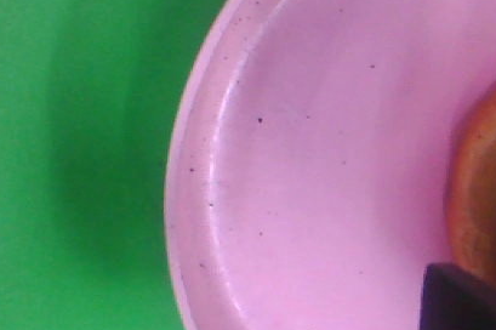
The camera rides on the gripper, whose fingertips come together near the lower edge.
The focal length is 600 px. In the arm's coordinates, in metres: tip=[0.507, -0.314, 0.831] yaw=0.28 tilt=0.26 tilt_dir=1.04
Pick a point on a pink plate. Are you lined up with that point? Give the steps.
Pink plate: at (393, 1)
Going straight down, the gripper lands at: (141, 212)
Offset right in the picture ~ 0.073 m
Offset up in the picture ~ 0.064 m
Picture right, in the arm's axes = (cos(yaw), sin(yaw)) = (cos(0.28), sin(0.28)) = (0.961, 0.276)
Picture up, in the arm's axes = (-sin(yaw), cos(yaw)) = (-0.276, 0.961)
Move = offset right * picture right + offset up * picture up = 0.073 * (0.961, 0.276) + 0.064 * (-0.276, 0.961) = (0.052, 0.082) m
New position = tip + move = (0.507, -0.314) + (0.052, 0.082) = (0.559, -0.232) m
Length of the move = sqrt(0.052**2 + 0.082**2) = 0.097 m
Lined up (within 0.02 m)? 0.097 >= 0.02, so no
